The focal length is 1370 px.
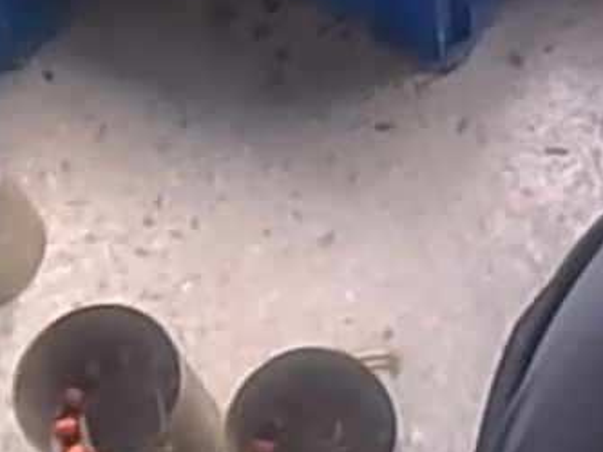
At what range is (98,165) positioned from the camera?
3.132ft

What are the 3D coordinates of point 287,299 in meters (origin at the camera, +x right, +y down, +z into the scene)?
(-0.009, 0.047, 0.898)

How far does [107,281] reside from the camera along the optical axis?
3.009ft

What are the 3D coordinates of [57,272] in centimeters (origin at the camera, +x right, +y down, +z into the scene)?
(-15.9, 2.9, 92.4)

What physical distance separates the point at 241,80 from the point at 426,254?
0.184 metres

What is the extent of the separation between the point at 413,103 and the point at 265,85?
0.343ft

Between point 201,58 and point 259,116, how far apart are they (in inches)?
2.39

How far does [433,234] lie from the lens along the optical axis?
2.965 ft

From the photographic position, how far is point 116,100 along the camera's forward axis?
38.22 inches

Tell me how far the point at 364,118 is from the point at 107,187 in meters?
0.180

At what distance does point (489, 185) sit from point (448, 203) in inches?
1.23

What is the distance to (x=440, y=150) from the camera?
0.931 meters

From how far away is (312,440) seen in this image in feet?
2.741

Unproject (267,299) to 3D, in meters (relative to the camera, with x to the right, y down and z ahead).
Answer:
(-0.022, 0.047, 0.901)

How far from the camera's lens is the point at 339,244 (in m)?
0.909

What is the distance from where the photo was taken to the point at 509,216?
0.899 meters

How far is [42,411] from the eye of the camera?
0.800 metres

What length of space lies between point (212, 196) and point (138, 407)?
15.9 centimetres
